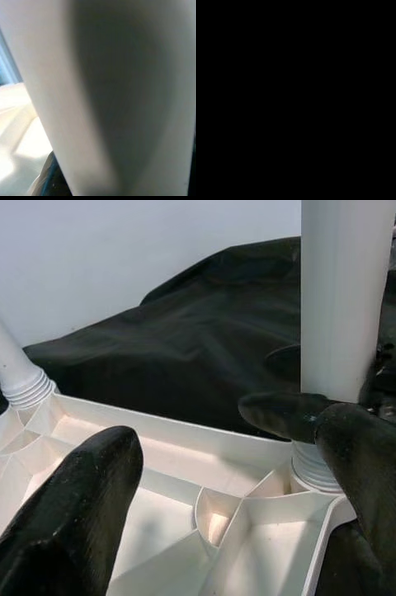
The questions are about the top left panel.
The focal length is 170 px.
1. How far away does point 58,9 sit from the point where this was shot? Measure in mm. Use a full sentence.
Point 58,9 appears at a camera distance of 39 mm.
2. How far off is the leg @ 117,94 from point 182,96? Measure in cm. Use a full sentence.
Point 182,96 and the leg @ 117,94 are 2.0 cm apart.
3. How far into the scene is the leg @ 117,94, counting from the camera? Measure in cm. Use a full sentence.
In this image, the depth of the leg @ 117,94 is roughly 4.0 cm.
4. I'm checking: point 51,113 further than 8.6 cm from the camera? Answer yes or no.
no
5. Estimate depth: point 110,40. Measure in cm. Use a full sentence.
Measured from the camera, point 110,40 is 3.6 cm away.
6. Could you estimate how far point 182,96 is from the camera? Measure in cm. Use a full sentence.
Along the camera's viewing axis, point 182,96 is 4.6 cm out.
